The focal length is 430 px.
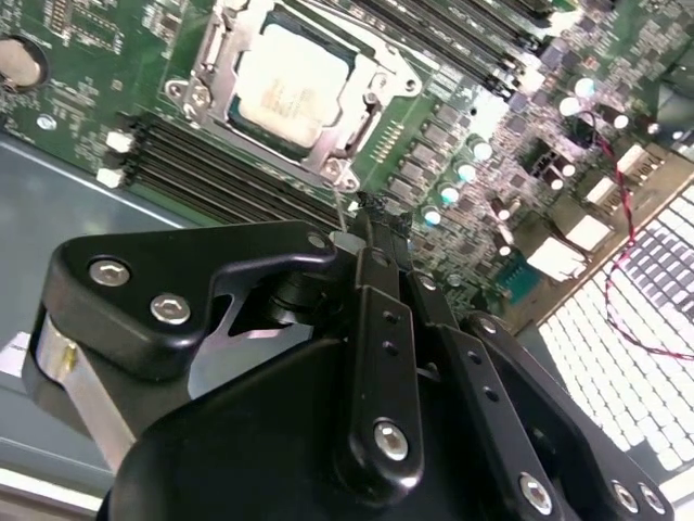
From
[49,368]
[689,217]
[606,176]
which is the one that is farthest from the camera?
[606,176]

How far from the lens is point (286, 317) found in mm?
109

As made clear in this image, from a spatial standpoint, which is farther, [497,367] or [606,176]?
[606,176]

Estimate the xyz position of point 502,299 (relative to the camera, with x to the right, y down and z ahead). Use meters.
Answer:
(0.092, 0.024, 0.252)

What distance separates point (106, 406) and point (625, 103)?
230 millimetres

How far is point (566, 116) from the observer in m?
0.20

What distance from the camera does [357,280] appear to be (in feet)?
0.35

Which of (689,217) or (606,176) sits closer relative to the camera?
(689,217)

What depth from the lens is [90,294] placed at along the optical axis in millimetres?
67

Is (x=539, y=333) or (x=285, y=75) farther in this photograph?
(x=539, y=333)

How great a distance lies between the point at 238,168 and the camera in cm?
21.7

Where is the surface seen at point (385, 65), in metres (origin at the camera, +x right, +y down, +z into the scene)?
(0.018, -0.085, 0.189)

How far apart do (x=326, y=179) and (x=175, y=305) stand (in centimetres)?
15.4

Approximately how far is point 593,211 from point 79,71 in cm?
25.0

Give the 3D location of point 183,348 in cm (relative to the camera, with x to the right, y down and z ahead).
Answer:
(-2.6, 1.5, 6.9)

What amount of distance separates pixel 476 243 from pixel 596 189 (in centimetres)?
6.4

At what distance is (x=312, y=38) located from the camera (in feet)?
0.60

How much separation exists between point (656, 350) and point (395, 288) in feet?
0.38

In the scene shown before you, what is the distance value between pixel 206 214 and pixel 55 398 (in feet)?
0.53

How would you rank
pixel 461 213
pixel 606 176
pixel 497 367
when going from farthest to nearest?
1. pixel 461 213
2. pixel 606 176
3. pixel 497 367

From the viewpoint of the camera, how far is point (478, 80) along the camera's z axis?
0.623ft

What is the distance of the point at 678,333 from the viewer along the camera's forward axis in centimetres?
15.4

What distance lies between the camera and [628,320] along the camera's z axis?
17.5 centimetres
